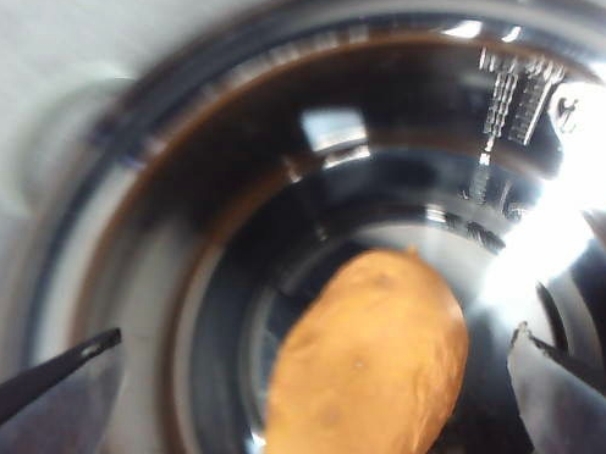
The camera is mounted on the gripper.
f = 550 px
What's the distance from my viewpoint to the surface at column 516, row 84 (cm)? The surface at column 516, row 84 sits about 17.7 centimetres away.
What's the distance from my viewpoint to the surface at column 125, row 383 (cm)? The surface at column 125, row 383 sits about 19.7 centimetres away.
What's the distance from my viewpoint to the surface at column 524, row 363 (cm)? The surface at column 524, row 363 sits about 12.2 centimetres away.
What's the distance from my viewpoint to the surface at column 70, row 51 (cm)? The surface at column 70, row 51 sits about 36.9 centimetres away.
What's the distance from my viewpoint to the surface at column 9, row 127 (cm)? The surface at column 9, row 127 sits about 35.9 centimetres away.
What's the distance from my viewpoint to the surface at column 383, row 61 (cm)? The surface at column 383, row 61 sits about 19.1 centimetres away.
